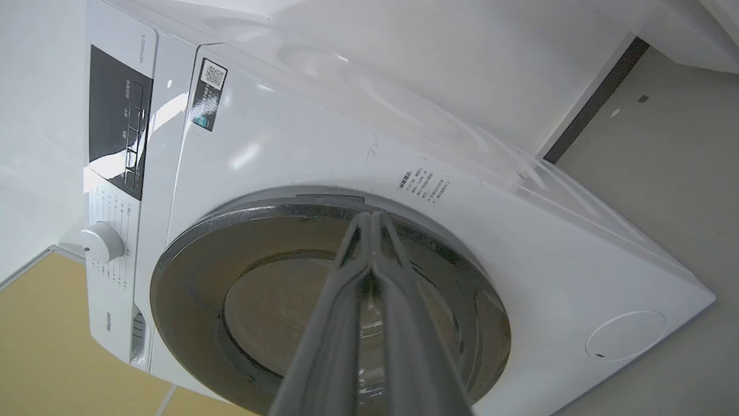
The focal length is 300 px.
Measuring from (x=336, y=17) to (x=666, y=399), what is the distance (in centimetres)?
91.9

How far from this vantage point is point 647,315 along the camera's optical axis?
40.1cm

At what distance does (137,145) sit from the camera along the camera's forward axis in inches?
12.92

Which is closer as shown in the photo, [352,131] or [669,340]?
[352,131]

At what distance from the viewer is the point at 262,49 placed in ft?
1.18

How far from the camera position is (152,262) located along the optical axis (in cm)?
40.8

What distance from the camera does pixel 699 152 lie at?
49.0cm

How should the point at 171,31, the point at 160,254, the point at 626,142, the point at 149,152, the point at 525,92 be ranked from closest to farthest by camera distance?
the point at 171,31 < the point at 149,152 < the point at 160,254 < the point at 626,142 < the point at 525,92

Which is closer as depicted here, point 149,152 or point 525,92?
point 149,152

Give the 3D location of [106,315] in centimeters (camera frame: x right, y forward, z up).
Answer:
(-46.3, 50.3, -19.0)

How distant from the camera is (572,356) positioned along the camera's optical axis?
0.44 m

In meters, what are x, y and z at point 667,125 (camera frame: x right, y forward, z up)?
(0.585, 0.564, 0.162)

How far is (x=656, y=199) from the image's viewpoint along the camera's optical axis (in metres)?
0.53

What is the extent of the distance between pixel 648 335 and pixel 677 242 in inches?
6.78

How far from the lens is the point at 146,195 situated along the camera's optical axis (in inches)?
14.01

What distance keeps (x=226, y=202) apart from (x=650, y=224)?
0.70 m

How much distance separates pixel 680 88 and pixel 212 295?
920 millimetres

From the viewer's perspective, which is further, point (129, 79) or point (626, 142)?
point (626, 142)

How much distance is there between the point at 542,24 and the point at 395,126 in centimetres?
59.1

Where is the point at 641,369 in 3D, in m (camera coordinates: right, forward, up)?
(0.426, 0.451, -0.253)

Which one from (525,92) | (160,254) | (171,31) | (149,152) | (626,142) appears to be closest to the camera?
(171,31)

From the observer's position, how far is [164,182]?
34.2 centimetres

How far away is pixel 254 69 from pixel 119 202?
0.26 meters
